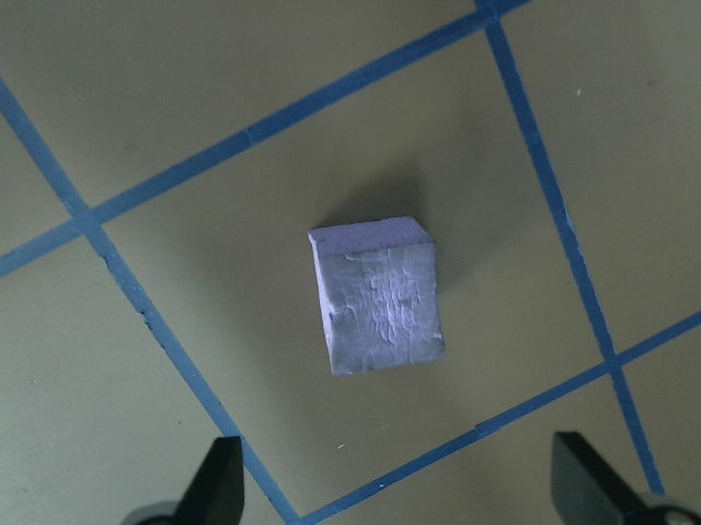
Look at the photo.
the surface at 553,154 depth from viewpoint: 29.2 cm
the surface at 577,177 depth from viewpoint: 29.8 cm
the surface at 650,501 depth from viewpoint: 36.9 cm
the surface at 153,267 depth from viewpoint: 27.8 cm
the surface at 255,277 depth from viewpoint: 28.8 cm
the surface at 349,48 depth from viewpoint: 26.1 cm
